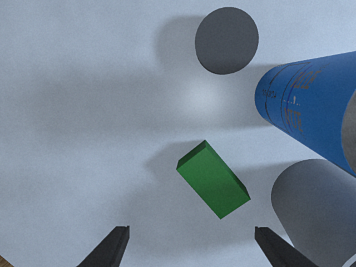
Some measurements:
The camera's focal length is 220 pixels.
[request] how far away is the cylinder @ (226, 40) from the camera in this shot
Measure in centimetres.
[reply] around 16.8 cm
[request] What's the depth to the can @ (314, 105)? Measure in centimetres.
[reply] around 9.2 cm
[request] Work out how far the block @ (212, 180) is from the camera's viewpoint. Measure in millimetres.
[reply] around 195 mm
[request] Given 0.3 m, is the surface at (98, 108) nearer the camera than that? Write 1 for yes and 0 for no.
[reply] 1
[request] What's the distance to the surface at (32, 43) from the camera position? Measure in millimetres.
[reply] around 207 mm
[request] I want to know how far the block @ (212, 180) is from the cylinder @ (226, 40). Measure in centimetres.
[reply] around 11.4 cm
